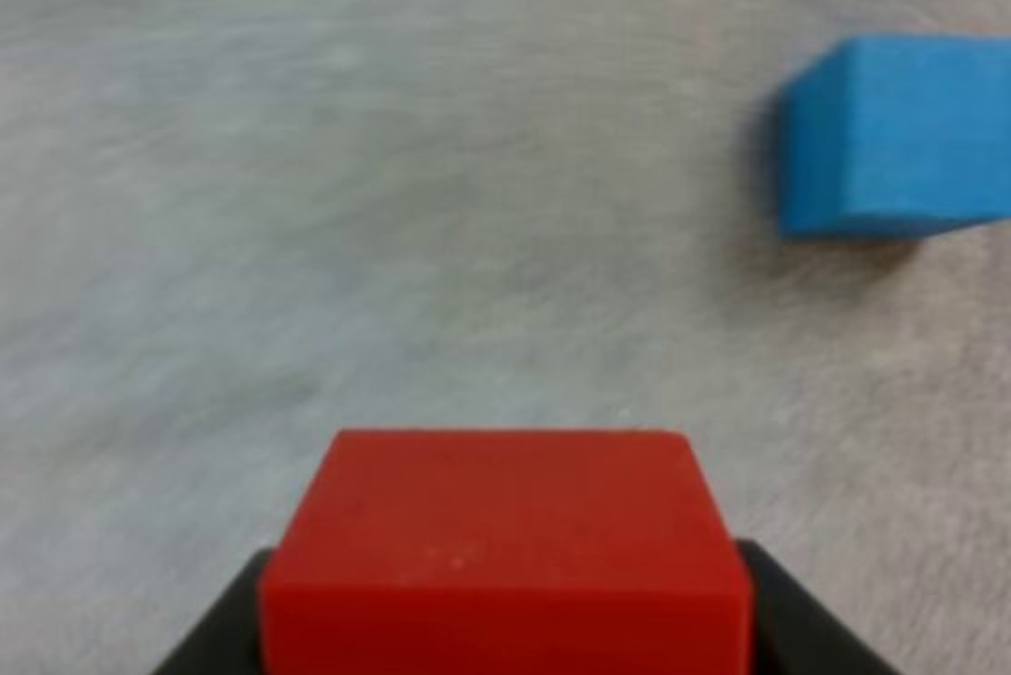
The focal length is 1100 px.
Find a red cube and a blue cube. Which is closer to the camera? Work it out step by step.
Red cube: at (488, 601), depth ≈ 9.2 cm
Blue cube: at (899, 119), depth ≈ 24.5 cm
Depths: 9.2 < 24.5
Closer to the camera: red cube
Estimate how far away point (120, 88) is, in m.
0.27
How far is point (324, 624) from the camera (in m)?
0.09
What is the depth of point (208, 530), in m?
0.27
